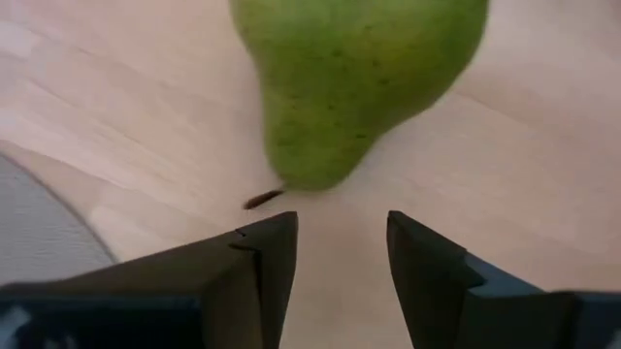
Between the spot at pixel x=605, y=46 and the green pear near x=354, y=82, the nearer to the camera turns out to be the green pear near x=354, y=82.
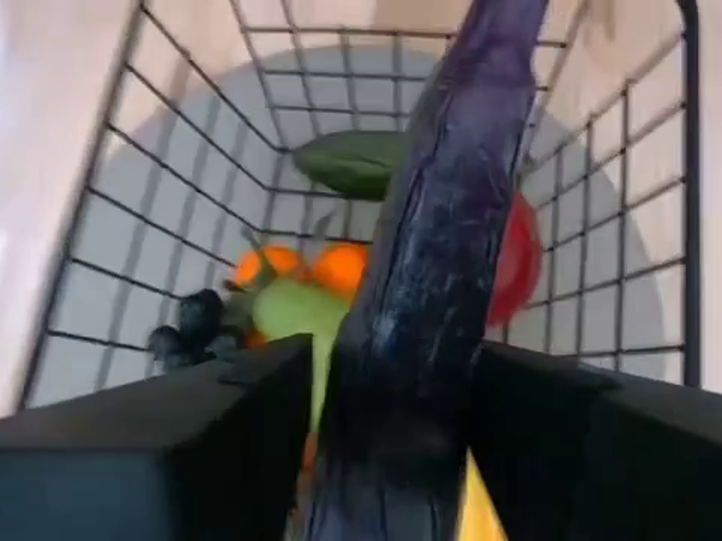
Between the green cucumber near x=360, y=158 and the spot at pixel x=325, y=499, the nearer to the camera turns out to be the spot at pixel x=325, y=499.
